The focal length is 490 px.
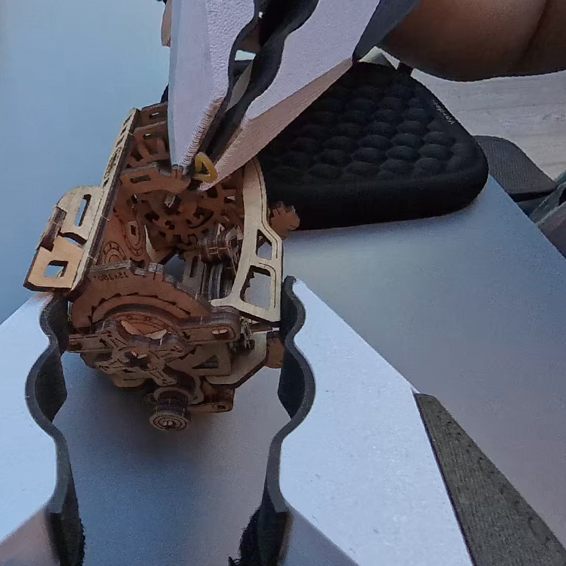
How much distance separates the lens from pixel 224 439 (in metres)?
0.173

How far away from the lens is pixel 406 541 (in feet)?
0.224

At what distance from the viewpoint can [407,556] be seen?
0.066 m

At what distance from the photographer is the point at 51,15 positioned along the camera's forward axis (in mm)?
316

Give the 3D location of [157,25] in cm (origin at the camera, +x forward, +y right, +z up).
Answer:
(34.7, -9.1, 17.5)

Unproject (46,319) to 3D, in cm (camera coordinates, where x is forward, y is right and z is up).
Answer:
(10.5, -5.6, -0.9)

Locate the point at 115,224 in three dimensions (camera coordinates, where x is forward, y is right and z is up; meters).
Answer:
(0.145, -0.052, 0.017)

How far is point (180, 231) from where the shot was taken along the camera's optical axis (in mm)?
165

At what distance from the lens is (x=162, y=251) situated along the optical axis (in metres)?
0.169

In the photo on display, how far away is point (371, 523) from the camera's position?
70mm

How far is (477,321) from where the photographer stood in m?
0.257

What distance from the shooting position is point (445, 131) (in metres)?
0.325
